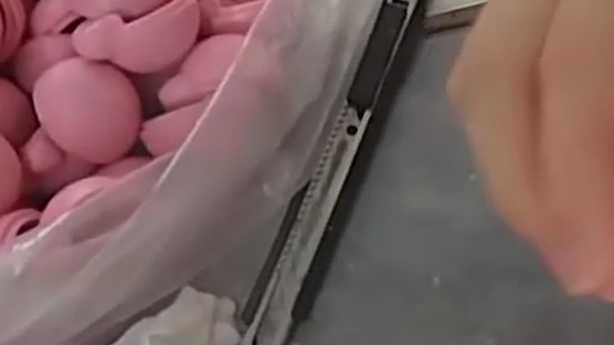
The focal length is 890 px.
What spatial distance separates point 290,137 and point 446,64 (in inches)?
2.47

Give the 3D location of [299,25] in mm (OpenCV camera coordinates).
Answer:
(-2, -40, 247)

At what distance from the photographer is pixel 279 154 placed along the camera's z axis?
0.241 meters

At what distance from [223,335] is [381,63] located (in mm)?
91

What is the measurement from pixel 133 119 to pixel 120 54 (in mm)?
17

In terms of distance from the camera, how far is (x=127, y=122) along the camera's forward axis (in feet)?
0.783

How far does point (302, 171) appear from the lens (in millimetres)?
242

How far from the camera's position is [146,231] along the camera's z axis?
0.209 metres

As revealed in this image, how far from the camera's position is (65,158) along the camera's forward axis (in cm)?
23.3

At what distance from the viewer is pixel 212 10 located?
25.4cm

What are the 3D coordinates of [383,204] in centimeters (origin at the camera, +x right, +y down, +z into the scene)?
(2.1, 0.9, 24.4)

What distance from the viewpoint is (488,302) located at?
22.7cm

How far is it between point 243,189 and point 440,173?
57 mm

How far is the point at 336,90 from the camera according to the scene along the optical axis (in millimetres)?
252

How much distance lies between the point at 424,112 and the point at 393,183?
2.7 centimetres

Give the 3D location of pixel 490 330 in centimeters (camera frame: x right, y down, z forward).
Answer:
(4.7, 4.0, 22.4)

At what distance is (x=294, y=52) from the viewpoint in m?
0.245

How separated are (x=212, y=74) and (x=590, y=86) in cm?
10.7
